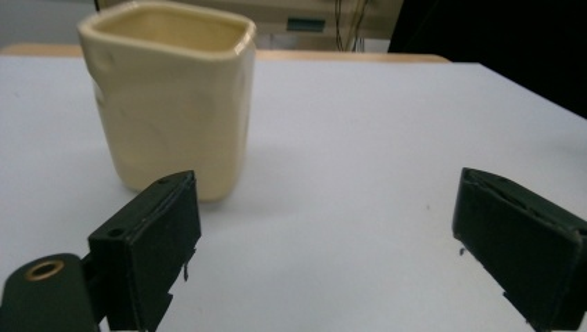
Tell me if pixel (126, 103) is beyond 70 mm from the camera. yes
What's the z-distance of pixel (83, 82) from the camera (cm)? about 32 cm
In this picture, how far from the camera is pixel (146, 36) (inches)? about 8 in
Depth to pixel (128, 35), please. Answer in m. about 0.19 m
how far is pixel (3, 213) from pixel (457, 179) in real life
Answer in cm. about 36 cm
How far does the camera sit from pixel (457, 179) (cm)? about 30 cm
